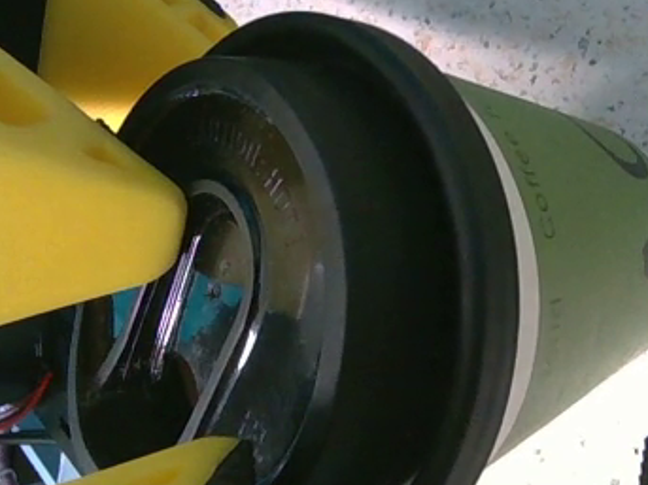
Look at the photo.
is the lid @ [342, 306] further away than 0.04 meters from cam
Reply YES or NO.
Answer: YES
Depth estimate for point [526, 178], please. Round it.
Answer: 0.11 meters from the camera.
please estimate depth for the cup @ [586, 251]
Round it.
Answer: Around 0.12 meters.
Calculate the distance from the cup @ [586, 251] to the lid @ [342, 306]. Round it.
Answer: 0.05 meters or so.
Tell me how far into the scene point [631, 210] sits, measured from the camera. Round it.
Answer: Looks like 0.14 meters.
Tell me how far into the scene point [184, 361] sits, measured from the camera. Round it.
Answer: Depth: 0.12 meters.
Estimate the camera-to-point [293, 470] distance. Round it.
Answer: Somewhere near 0.09 meters.
